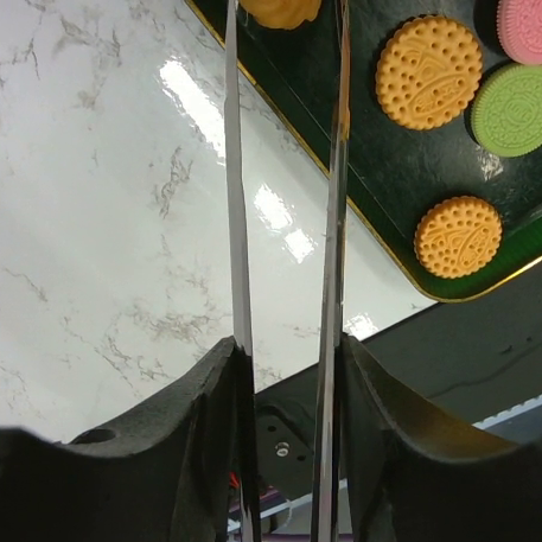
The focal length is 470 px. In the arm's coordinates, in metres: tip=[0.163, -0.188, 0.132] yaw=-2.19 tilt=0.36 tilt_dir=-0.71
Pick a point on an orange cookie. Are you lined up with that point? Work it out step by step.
Orange cookie: at (432, 59)
Where the gripper would land: (282, 207)
Offset right in the picture ≈ 0.068 m
Offset up in the picture ≈ 0.075 m
Picture right, in the arm's axes = (cos(yaw), sin(yaw)) = (cos(-2.19), sin(-2.19)) = (-0.580, -0.814)
Picture up, in the arm's axes = (-sin(yaw), cos(yaw)) = (0.814, -0.580)
Move = offset right × picture right + offset up × picture up = 0.068 × (-0.580, -0.814) + 0.075 × (0.814, -0.580) = (0.022, -0.099) m
Goal = tip + move = (0.163, -0.188) + (0.022, -0.099) = (0.185, -0.287) m
Length of the move = √(0.022² + (-0.099)²) = 0.101 m
Lined up (within 0.02 m)? 0.101 ≥ 0.02, so no
